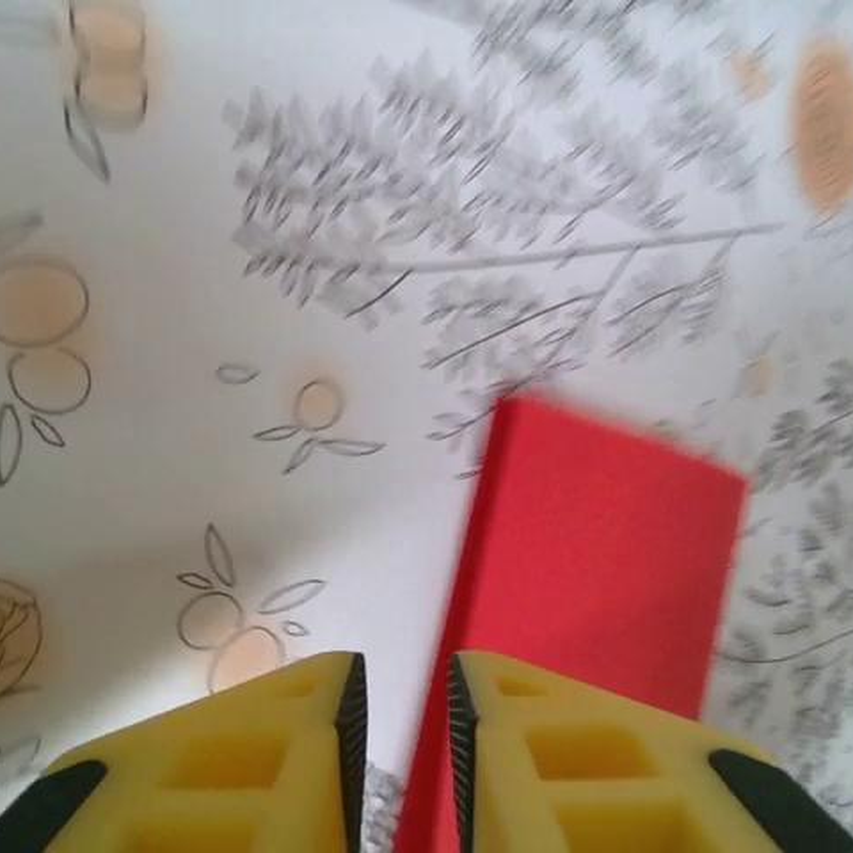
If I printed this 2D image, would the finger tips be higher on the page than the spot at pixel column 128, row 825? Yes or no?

Yes.

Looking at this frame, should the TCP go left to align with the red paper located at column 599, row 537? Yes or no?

No.

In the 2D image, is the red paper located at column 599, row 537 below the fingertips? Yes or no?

No.

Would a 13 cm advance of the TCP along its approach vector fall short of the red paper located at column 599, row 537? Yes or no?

No.

